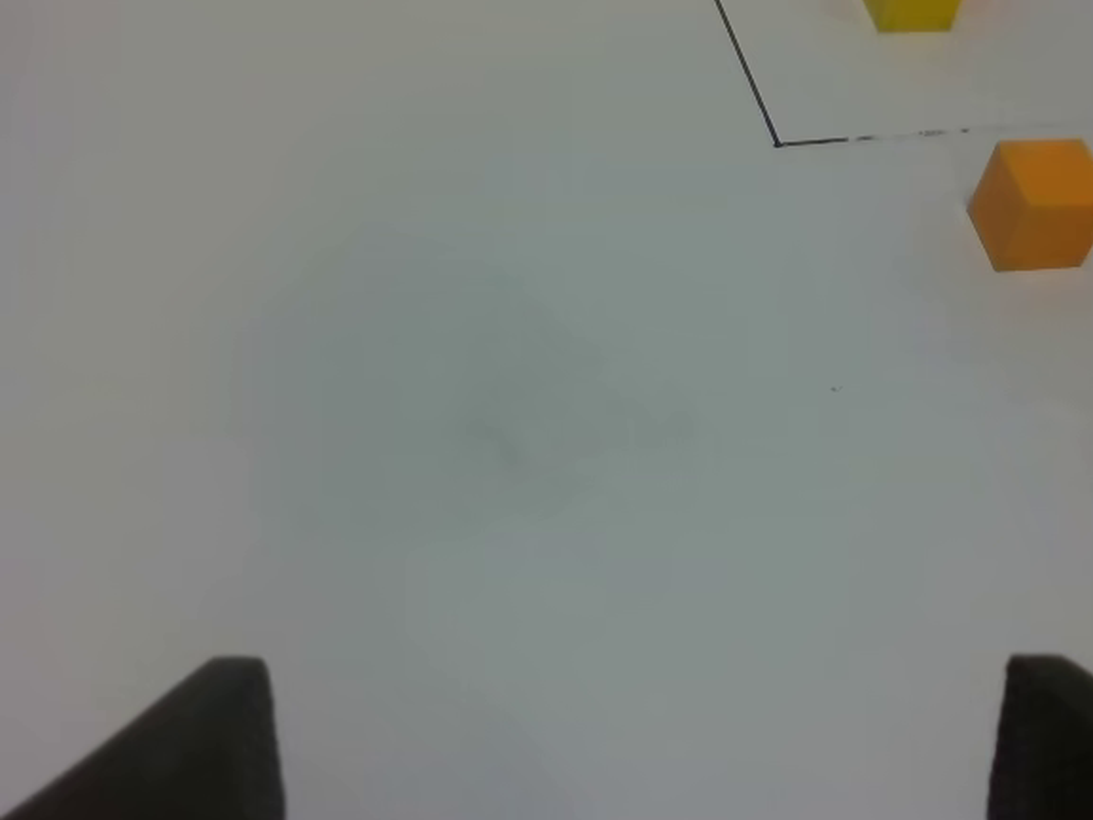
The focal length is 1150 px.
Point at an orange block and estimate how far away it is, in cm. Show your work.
Location: (1042, 207)
Edges: (1043, 141), (1043, 267)
Size in the image = 267 − 141 = 126 px
True size ≈ 5.3 cm
Distance = focal length × true size / size in the image = 1150 × 5.3 / 126 = 48.4 cm
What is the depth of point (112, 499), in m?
0.405
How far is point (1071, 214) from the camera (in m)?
0.469
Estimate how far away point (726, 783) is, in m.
0.357
